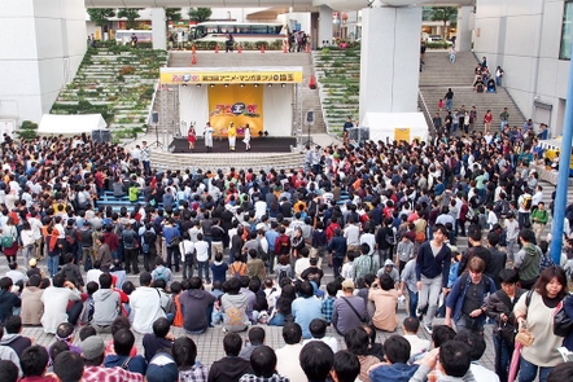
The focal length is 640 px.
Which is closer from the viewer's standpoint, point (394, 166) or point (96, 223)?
point (96, 223)

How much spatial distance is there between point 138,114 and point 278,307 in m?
24.9

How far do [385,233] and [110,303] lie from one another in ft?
19.0

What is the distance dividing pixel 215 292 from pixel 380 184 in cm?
752

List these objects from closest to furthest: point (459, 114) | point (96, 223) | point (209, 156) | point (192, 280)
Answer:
point (192, 280)
point (96, 223)
point (209, 156)
point (459, 114)

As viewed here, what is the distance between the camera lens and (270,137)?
94.5 feet

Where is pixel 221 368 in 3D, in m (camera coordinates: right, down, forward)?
(-0.55, 1.50, 5.31)

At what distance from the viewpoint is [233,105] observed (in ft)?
94.4

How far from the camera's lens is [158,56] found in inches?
1468

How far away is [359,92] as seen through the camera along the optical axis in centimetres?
3103

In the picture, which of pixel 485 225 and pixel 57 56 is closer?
pixel 485 225

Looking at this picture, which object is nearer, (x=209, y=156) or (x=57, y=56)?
(x=209, y=156)

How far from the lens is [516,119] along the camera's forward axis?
30117 mm

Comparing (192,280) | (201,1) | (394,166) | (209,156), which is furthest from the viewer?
(201,1)

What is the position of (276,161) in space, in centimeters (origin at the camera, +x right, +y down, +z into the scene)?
(-38, -112, 2409)

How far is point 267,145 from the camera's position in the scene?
26783 millimetres

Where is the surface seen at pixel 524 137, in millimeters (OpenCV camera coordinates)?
(9415, -2099, 25572)

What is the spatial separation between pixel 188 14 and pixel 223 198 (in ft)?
169

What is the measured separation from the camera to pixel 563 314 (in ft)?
16.6

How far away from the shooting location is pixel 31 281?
8261 millimetres

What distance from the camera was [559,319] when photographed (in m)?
5.06

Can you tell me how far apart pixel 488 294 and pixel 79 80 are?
101 feet

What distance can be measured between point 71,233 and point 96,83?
77.7 ft
